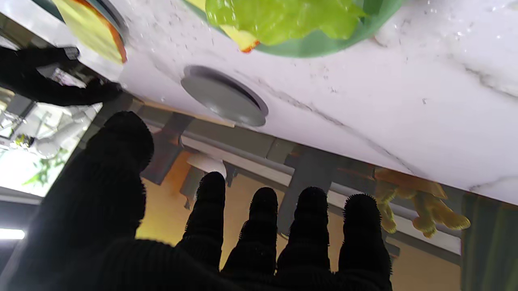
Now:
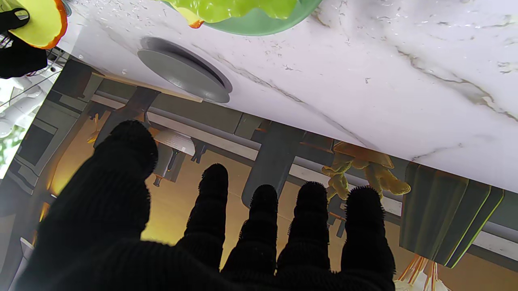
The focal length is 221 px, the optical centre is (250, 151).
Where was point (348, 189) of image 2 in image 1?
[393, 220]
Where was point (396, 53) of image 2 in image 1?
[463, 71]
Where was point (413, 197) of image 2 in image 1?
[474, 233]
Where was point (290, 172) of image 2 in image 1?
[326, 199]
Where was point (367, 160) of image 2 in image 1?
[415, 189]
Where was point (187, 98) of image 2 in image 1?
[220, 123]
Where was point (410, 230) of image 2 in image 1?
[472, 272]
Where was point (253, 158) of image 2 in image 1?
[286, 183]
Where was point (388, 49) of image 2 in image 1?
[454, 67]
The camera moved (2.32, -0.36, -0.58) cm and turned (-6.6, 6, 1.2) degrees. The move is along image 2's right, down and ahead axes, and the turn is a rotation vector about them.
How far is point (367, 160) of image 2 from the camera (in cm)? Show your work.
Same point in image 1: (415, 189)
Lens distortion: small
With the camera's turn undone = (415, 189) rotated by (6.6, -6, -1.2) degrees = (380, 159)
Parallax in x = 380 - 367 = 13 px
Pixels from centre = 380 - 250 = 130 px
Depth = (focal length * move right - pixels from centre * move ahead) / parallax = (221 * 2.32 - 130 * (-0.58)) / 13 = (512.72 - (-75.4)) / 13 = 588.12 / 13 = 45.2 cm
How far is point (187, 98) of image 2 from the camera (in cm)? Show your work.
Same point in image 1: (220, 123)
Lens distortion: small
With the camera's turn undone = (220, 123) rotated by (6.6, -6, -1.2) degrees = (194, 97)
Parallax in x = 194 - 187 = 7 px, too small to triangulate
Depth ~ 66.6 cm
